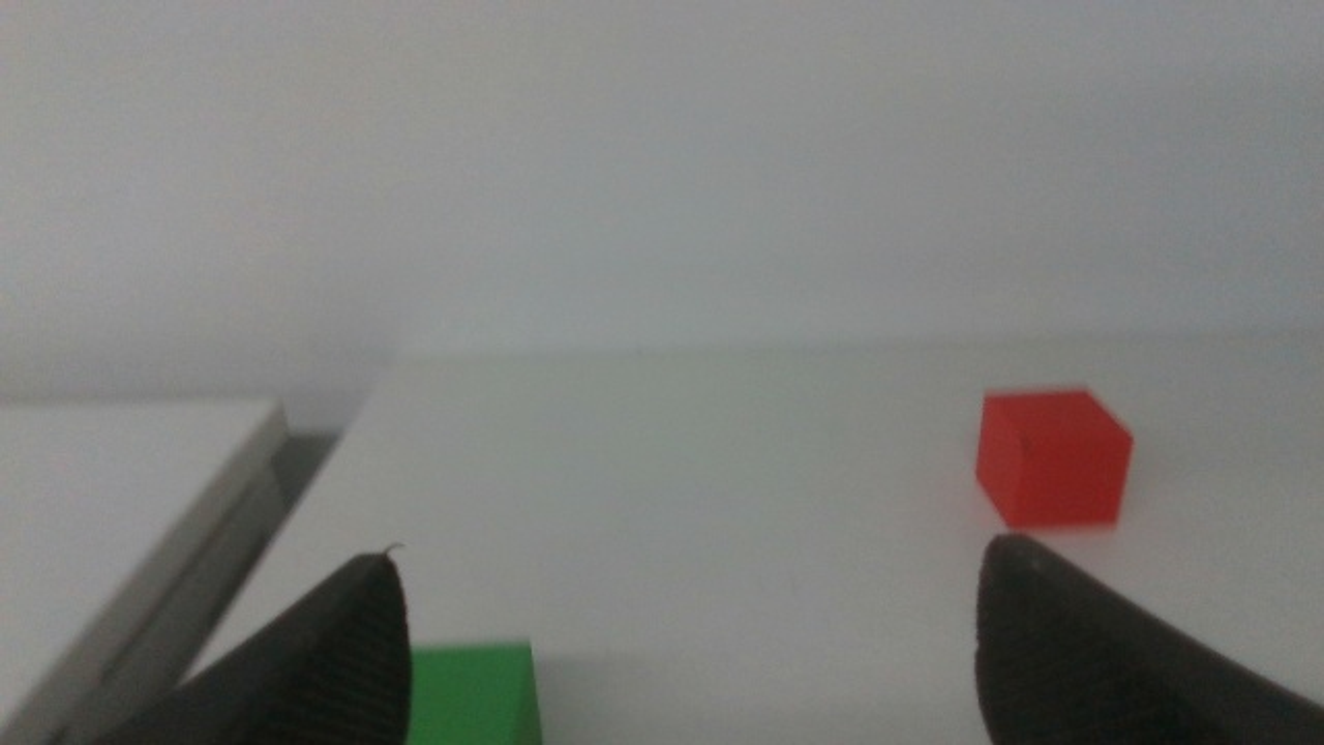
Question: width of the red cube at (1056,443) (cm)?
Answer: 6.7cm

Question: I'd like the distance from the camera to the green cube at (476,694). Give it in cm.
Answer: 29.4cm

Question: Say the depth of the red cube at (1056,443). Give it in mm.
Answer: 425mm

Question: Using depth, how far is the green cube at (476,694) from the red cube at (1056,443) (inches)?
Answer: 10.9in

